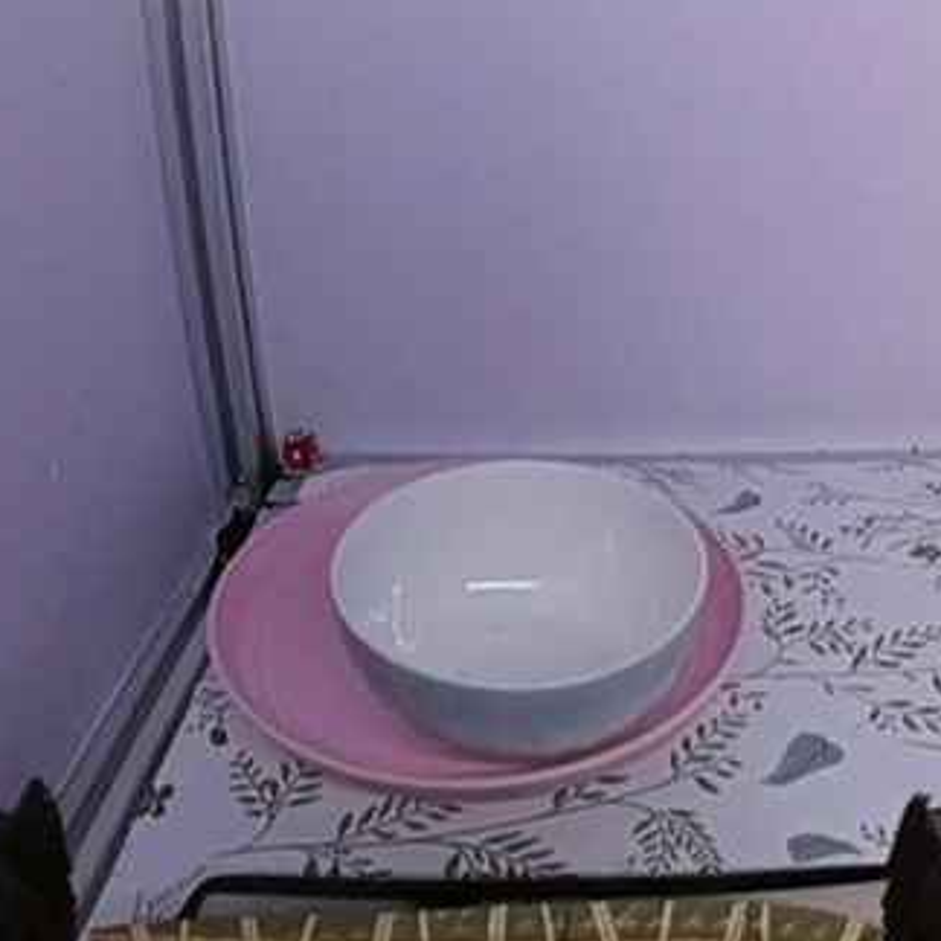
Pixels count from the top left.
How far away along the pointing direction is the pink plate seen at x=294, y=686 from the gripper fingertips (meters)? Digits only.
0.183
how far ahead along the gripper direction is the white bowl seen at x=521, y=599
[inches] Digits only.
8.1
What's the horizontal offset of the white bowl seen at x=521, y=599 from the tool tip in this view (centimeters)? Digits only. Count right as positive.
+1.4
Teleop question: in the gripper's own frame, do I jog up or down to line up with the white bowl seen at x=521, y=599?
down
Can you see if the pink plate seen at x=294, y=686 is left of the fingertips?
Yep.
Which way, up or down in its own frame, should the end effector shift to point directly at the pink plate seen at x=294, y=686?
down
